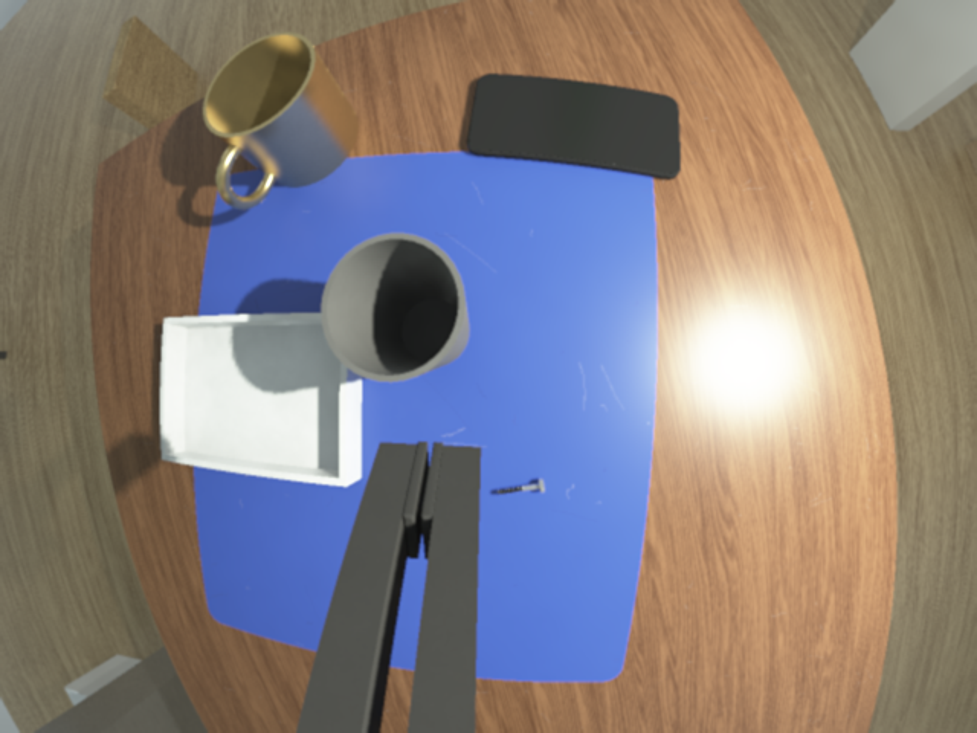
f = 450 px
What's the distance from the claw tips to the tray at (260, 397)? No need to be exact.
About 268 mm
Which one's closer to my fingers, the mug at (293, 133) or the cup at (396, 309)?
The cup
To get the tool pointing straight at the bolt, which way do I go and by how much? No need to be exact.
Right 36 mm / down 141 mm
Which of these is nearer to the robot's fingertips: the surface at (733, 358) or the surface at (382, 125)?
The surface at (733, 358)
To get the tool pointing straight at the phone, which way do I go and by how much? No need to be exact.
Right 76 mm / up 86 mm
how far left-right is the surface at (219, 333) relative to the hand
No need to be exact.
Left 203 mm
